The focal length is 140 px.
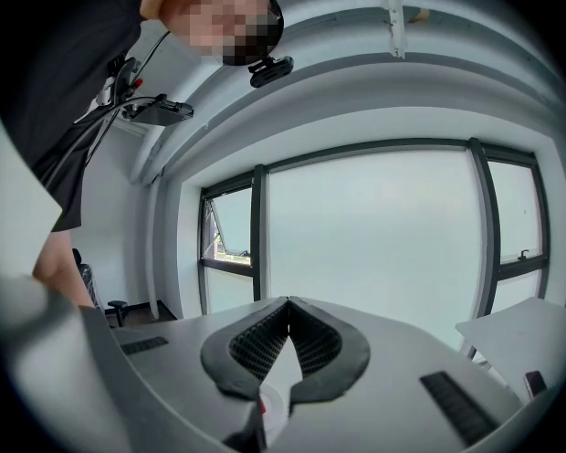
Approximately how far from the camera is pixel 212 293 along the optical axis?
4.726 feet

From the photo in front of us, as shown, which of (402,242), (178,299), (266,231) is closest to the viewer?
(402,242)

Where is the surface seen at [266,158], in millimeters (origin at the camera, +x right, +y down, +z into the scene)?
(-130, -515, 980)

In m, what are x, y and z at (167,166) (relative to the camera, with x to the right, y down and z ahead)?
(-1.509, -0.776, 1.421)

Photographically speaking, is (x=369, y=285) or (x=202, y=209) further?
(x=202, y=209)

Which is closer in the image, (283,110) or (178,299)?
(283,110)

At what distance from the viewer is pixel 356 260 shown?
79.6cm

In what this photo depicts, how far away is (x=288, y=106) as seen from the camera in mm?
688

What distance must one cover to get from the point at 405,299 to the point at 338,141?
1079 millimetres

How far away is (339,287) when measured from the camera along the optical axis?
835 millimetres

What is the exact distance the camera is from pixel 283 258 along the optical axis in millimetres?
1046

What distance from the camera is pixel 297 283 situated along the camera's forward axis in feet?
3.21

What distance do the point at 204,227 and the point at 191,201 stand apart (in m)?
0.34

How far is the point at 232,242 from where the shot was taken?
1.57m

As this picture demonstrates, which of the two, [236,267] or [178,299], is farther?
[178,299]

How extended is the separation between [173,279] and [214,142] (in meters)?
1.56

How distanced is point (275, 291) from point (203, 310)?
3.636 feet

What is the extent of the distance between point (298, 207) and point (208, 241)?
1.20 meters

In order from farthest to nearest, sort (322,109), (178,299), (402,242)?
1. (178,299)
2. (402,242)
3. (322,109)

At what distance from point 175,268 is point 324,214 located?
1.63 metres

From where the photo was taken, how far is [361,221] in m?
0.80

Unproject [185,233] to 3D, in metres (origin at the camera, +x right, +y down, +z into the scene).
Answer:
(-1.079, 0.076, 1.359)

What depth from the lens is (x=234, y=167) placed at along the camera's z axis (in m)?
1.10
